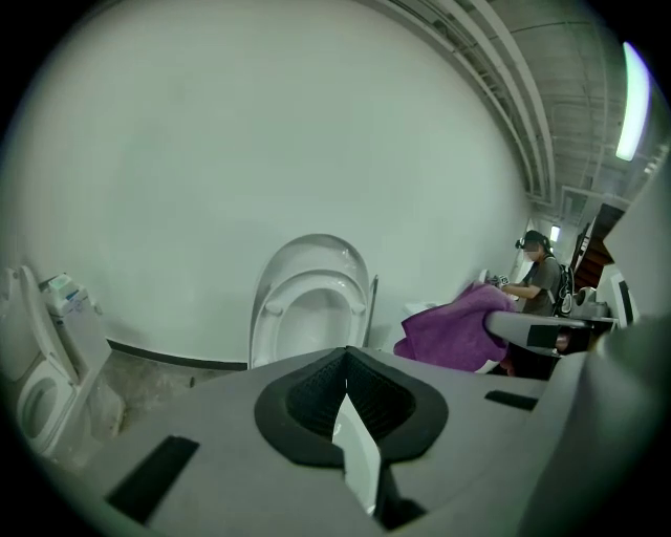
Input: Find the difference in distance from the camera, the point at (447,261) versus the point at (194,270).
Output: The point at (447,261) sits 58.1 centimeters further back.
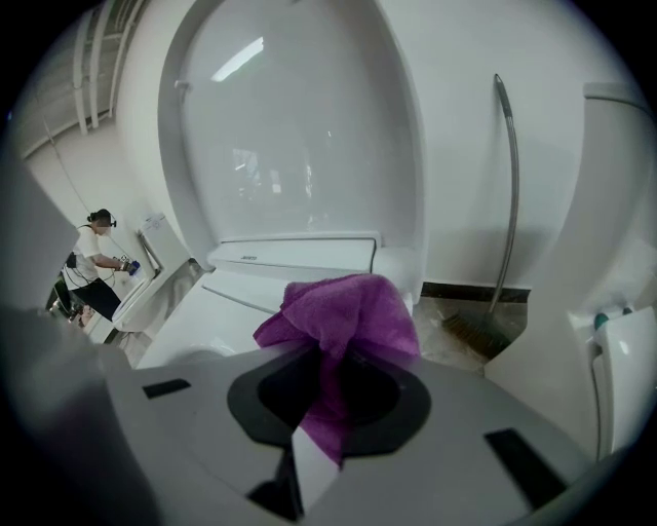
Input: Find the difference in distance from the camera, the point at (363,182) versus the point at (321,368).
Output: The point at (363,182) sits 5.0 centimeters further back.
